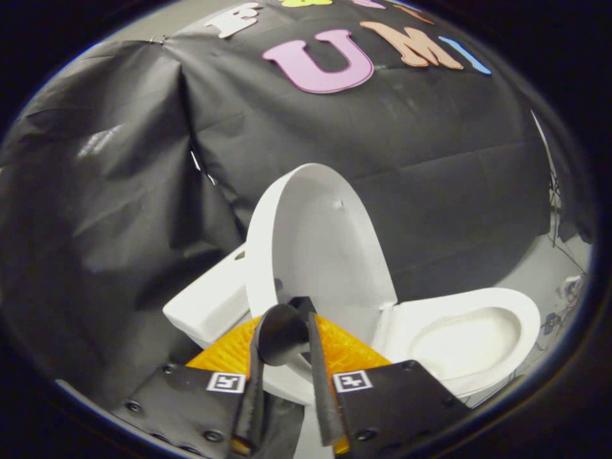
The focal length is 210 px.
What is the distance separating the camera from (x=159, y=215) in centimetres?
37.5

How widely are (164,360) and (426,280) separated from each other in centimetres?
78.4

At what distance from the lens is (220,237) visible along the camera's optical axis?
51.7 cm

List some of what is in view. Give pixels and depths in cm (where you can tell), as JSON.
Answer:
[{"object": "pale floor strip", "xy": [549, 273]}, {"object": "white toilet lid", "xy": [319, 236]}, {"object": "tank", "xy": [211, 299], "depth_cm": 19.1}]

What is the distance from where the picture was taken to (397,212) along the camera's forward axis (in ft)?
1.865

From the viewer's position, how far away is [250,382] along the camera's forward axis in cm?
6.0

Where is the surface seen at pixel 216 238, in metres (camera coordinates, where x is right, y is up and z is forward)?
(-0.230, -0.026, 0.503)

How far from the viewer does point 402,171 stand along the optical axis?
525 millimetres

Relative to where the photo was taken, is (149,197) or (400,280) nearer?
(149,197)

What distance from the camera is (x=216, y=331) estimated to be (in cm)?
16.6

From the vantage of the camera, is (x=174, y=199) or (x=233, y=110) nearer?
(x=174, y=199)

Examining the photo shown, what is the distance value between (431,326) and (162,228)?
1.996 ft

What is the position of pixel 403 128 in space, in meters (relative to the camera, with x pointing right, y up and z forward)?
(0.278, 0.328, 0.479)

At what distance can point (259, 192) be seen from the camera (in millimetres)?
608

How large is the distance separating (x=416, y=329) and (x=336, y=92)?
0.702 meters

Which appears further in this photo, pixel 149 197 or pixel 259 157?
pixel 259 157

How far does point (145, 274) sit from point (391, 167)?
2.157ft

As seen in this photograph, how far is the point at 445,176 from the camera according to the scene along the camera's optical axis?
1.638 feet
